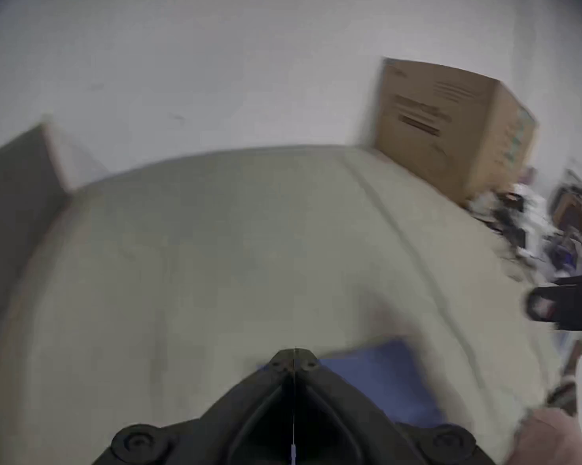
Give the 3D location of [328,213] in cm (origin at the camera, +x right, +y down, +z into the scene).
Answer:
(9.1, -4.8, 54.3)

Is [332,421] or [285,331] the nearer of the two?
[332,421]

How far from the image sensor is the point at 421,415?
18.9cm

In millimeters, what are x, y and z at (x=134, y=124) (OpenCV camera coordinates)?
(-621, -453, 705)

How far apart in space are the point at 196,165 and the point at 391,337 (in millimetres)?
810

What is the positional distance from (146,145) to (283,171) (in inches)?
23.40

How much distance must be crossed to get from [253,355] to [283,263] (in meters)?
0.176

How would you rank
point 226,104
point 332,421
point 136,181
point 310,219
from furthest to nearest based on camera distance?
point 226,104
point 136,181
point 310,219
point 332,421

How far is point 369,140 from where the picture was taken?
3.602 feet

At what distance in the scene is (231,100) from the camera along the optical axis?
31.33 inches

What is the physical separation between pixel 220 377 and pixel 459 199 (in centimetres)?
88.9

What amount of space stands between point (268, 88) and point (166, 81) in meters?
0.408

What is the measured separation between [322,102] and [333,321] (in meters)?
0.942

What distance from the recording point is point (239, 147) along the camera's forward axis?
3.051 ft

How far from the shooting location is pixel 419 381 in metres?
0.229

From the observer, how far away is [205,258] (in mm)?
399

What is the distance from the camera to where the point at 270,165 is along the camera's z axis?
0.775 meters

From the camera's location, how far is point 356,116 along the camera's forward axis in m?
0.996

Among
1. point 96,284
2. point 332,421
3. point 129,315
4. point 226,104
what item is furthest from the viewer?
point 226,104

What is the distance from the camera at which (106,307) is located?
0.955 feet

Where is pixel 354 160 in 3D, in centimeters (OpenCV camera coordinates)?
(26.6, -30.9, 90.5)

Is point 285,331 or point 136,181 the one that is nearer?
point 285,331

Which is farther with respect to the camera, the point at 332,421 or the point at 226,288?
the point at 226,288
